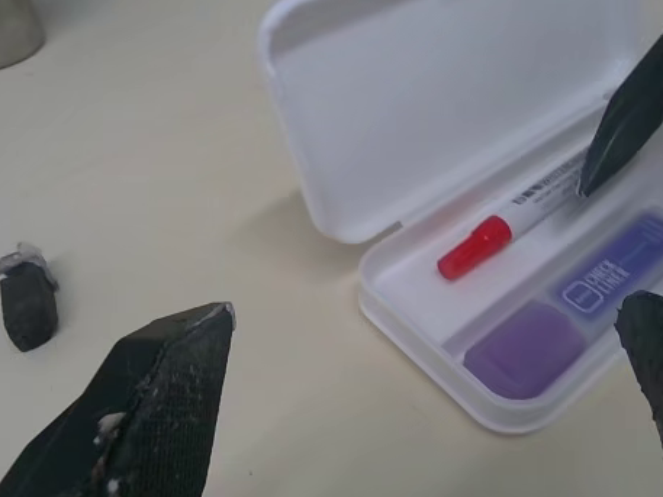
> Say whether the point at (221, 254) is located less than 0.5 metres from the camera that shot this.
Options: No | Yes
Yes
> Say whether the point at (544, 210) is located less than 0.1 metres from the camera that shot this.
Options: Yes | No
No
> Say whether the point at (382, 213) is located less than 0.3 metres from the camera that shot this.
Options: No | Yes
Yes
